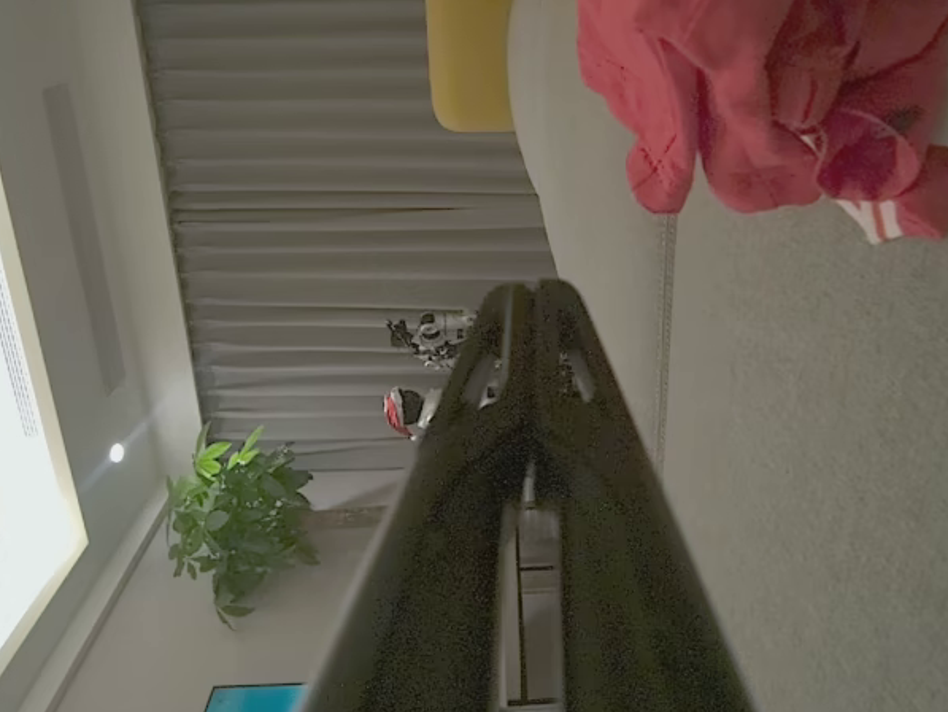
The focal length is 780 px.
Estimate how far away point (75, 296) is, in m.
3.73
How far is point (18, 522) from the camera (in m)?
3.19
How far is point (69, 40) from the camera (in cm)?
361.1
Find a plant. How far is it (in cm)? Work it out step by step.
Position in the image: (238, 501)
Edges: (173, 561), (295, 469)
Size in the image = sqrt((295 - 173)^2 + (561 - 469)^2) = 153 px
Physical size ≈ 67.4 cm
Distance = focal length * physical size / size in the image = 780 * 67.4 / 153 = 343.6 cm
